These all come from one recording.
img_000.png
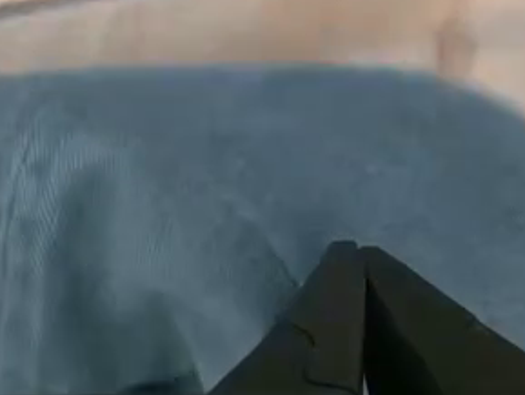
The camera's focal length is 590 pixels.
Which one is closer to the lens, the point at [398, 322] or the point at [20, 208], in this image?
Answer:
the point at [398, 322]
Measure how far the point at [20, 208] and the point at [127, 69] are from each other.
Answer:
4.7 cm
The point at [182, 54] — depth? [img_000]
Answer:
17.5 cm
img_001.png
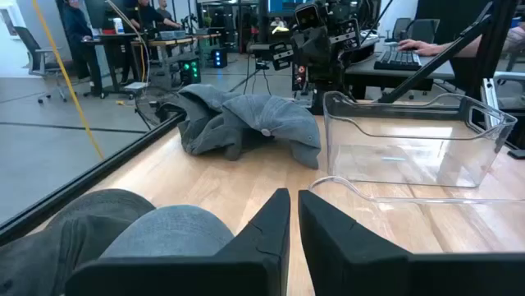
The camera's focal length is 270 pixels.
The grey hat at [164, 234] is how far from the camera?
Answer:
23.1 cm
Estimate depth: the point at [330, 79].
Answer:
69.8 cm
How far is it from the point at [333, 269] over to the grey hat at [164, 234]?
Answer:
20.1 cm
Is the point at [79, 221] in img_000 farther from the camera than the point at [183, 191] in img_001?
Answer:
no
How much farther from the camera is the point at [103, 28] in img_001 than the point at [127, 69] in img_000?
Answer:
385.0 cm
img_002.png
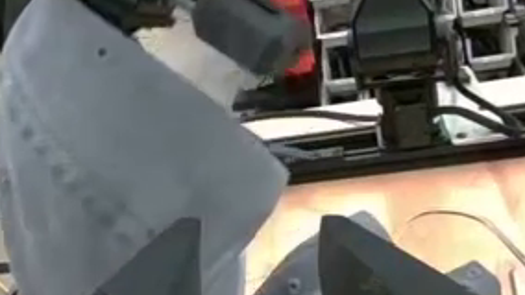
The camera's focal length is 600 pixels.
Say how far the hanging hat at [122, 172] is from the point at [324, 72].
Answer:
210.6 cm
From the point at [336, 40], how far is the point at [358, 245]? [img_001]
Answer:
54.1 cm
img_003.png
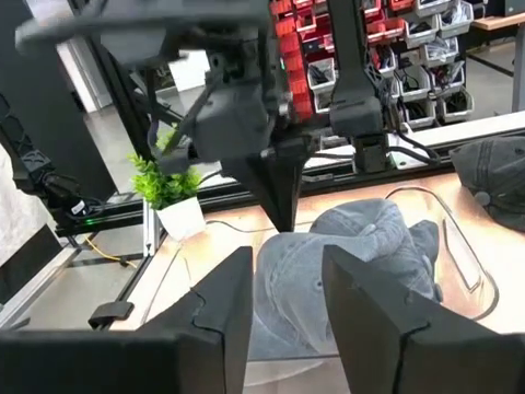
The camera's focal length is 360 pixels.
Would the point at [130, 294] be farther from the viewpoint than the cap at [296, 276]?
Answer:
yes
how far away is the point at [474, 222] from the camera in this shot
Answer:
43.1 cm
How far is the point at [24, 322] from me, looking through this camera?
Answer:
197.8 cm
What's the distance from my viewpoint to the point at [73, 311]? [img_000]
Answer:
15.7 cm
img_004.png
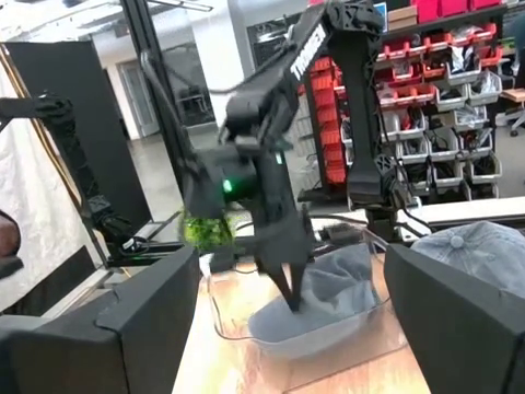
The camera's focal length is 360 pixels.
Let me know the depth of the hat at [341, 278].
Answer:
47.5 cm
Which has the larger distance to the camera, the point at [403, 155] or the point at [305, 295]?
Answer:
the point at [403, 155]
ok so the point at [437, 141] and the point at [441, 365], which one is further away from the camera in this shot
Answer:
the point at [437, 141]
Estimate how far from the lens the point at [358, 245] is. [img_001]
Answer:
6.1 cm
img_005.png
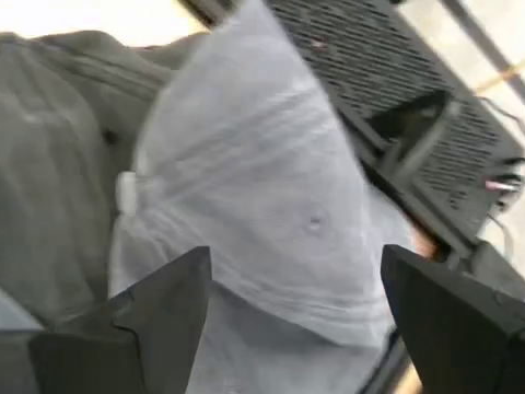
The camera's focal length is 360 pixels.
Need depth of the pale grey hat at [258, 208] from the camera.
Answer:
13.8 cm
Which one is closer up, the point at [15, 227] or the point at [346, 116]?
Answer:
the point at [15, 227]
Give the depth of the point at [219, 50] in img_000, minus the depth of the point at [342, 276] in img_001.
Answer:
11.5 cm
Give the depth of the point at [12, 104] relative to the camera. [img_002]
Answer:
20.0 cm
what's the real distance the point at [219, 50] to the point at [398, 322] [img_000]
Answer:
12.1 cm
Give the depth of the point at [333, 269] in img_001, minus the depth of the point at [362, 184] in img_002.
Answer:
-51.7 cm
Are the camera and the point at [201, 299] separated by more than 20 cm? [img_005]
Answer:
no
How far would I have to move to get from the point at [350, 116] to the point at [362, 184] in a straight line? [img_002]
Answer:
12.3 cm
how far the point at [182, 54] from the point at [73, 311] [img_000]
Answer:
7.9 cm
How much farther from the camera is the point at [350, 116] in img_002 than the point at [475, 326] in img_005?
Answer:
61.9 cm
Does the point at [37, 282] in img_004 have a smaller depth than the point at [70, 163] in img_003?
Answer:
yes
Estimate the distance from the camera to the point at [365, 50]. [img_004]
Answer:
52.9 cm
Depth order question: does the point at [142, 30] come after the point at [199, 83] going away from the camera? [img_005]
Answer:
yes
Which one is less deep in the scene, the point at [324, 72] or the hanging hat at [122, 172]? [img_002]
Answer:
the hanging hat at [122, 172]
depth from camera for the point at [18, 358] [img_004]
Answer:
3.7 cm
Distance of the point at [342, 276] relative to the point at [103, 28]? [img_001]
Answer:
504.0 cm
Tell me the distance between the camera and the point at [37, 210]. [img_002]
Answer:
19.8 cm
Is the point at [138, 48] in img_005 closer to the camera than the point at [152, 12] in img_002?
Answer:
yes
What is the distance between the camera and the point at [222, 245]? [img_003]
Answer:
54.3 cm
